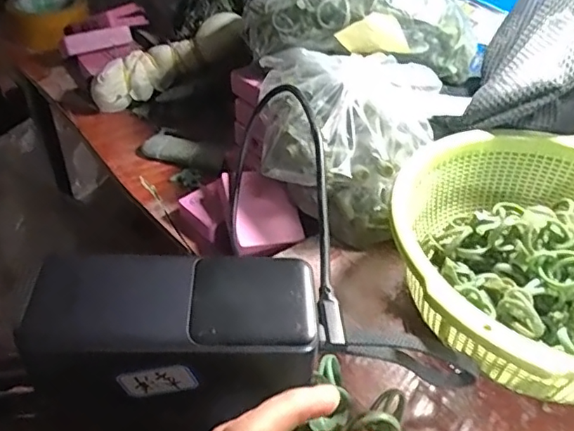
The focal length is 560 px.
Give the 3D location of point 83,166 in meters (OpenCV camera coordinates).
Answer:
(-0.419, -0.101, 1.129)

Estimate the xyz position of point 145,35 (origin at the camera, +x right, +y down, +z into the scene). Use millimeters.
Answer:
(-178, -226, 691)

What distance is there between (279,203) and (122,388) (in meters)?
0.220

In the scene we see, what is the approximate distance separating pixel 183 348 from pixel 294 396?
51mm

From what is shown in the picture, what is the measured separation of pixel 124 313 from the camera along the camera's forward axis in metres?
0.226

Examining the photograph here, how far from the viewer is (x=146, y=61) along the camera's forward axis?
1.856 ft

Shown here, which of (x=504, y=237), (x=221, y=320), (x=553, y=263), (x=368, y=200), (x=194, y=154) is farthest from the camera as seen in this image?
(x=194, y=154)

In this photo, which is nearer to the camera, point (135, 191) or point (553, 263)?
point (553, 263)

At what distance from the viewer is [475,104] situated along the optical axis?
39.7cm

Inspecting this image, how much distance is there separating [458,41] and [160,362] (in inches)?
14.15

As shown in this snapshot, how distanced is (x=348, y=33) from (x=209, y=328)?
0.285 meters

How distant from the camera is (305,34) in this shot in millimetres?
443

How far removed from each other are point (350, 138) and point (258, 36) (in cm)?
13.6

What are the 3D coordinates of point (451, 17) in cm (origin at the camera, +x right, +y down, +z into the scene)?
(13.2, -15.9, 45.0)

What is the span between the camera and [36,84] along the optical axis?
64.8cm

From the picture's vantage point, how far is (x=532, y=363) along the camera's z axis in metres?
0.263

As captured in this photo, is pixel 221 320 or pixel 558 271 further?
pixel 558 271

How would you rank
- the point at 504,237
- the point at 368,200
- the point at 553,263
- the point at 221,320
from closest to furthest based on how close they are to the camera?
the point at 221,320 → the point at 553,263 → the point at 504,237 → the point at 368,200

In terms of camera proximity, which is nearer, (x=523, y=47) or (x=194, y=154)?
(x=523, y=47)

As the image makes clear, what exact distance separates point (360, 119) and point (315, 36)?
92 mm

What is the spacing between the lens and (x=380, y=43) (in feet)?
1.449

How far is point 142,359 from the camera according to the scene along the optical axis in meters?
0.237

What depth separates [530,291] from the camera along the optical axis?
32.1cm
